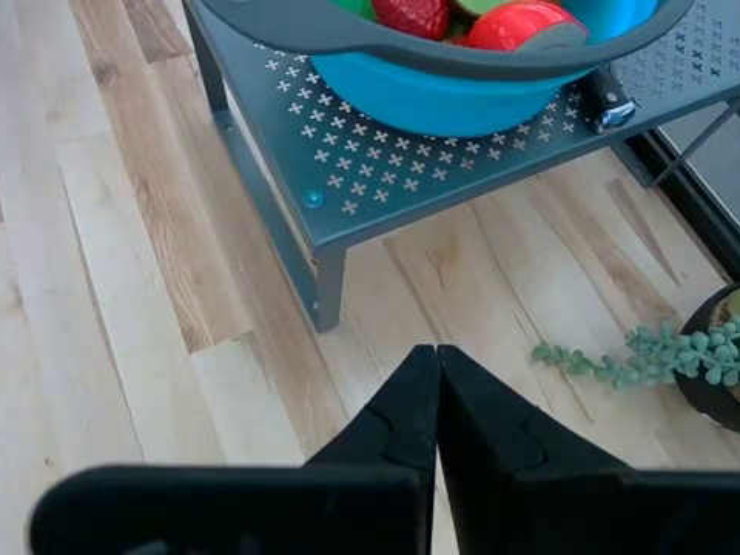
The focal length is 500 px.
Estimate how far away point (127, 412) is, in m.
0.31
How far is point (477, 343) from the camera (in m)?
0.36
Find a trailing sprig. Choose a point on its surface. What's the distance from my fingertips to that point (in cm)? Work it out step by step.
Where the fingertips would meet: at (439, 364), depth ≈ 10.9 cm
Trailing sprig: at (725, 352), depth ≈ 28.9 cm
Ahead = object depth - fingertip depth = 28.9 - 10.9 = 18.0 cm
Right of the fingertips ≈ 18.4 cm
Down from the fingertips ≈ 2.4 cm
Distance = √(ahead² + right² + down²) = √(18.0² + 18.4² + 2.4²) = 25.9 cm
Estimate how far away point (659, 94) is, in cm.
28.6
